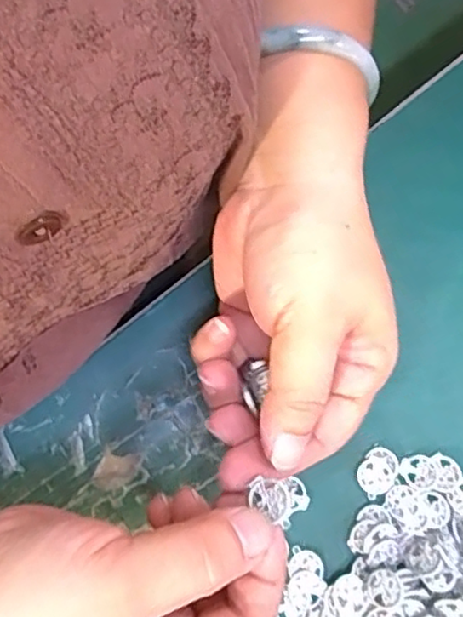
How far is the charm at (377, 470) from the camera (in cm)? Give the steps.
Edge pixels: (376, 447), (376, 498)
Physical span: about 2.3 cm
Span in the image = 498 - 447 = 51 px
Focal length: about 620 px
Depth = focal length * physical span / span in the image = 620 * 2.3 / 51 = 28.0 cm
